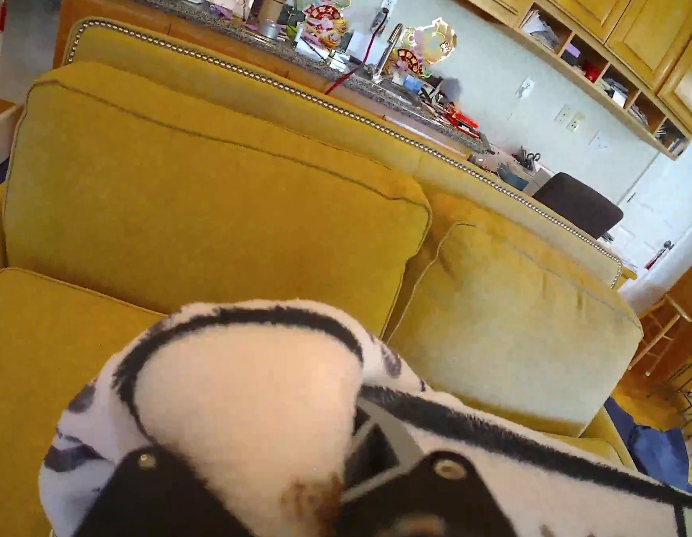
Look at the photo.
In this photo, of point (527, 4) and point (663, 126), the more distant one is point (663, 126).
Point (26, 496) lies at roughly 0.9 feet from the camera.
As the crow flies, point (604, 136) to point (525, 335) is 7.4 feet.
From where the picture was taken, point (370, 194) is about 2.0 feet away.
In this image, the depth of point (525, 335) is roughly 2.4 feet.
